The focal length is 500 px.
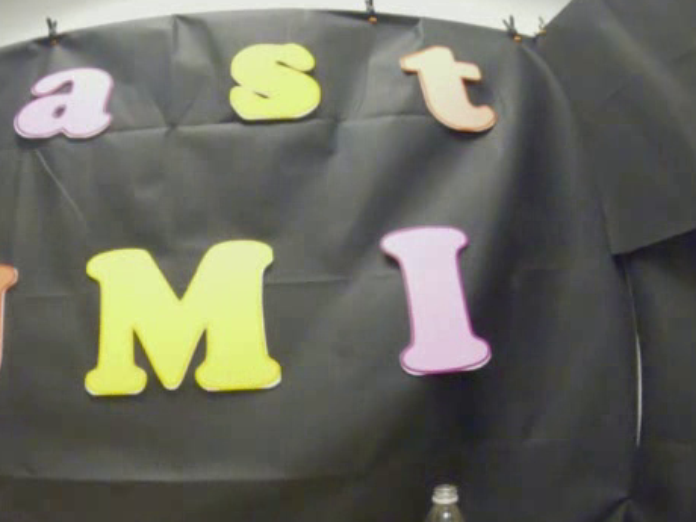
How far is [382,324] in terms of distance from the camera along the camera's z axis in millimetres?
842

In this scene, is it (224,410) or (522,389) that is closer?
(224,410)

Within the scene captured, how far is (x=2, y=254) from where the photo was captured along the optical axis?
0.772 meters

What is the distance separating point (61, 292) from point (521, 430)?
91.0 cm

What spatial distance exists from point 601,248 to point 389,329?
1.717ft

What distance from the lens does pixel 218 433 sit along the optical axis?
2.433 feet

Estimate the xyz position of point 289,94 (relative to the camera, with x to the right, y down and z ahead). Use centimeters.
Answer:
(-10.2, -40.7, 98.5)

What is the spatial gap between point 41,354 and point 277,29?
0.961m

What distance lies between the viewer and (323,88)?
3.292 ft

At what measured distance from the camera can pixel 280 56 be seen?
1013 mm

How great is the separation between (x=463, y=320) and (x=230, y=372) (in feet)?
1.388

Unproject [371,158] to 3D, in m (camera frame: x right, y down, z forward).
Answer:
(0.054, -0.234, 0.958)

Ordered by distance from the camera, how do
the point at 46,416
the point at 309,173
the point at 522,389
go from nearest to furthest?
the point at 46,416, the point at 522,389, the point at 309,173

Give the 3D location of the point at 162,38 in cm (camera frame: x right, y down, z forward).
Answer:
(-38.1, -61.9, 98.0)

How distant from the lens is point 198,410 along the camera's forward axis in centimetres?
75.4

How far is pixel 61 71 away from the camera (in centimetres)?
91.7

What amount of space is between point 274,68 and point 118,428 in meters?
0.894

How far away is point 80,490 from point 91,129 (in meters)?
0.816

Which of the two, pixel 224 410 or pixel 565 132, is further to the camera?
pixel 565 132

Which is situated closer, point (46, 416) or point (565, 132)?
point (46, 416)

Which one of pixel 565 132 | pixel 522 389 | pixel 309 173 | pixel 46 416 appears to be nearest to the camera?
pixel 46 416

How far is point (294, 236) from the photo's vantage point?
0.895 metres

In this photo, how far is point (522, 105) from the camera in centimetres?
104.1
